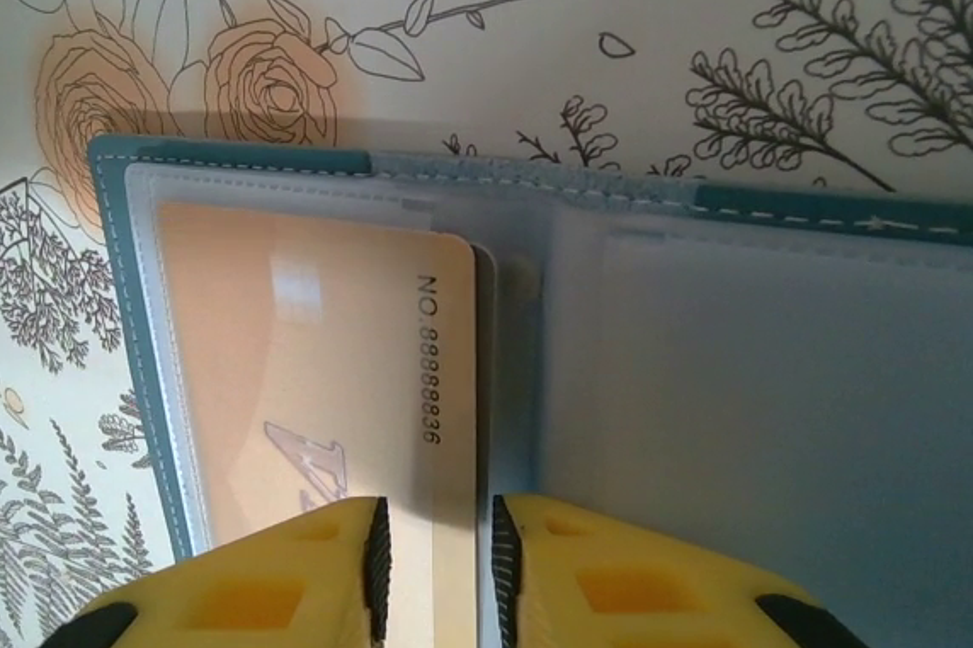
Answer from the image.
Query: Please estimate the fingertips' distance from the orange card @ (312, 392).
[A] 1.4 centimetres
[B] 2.7 centimetres
Result: [B]
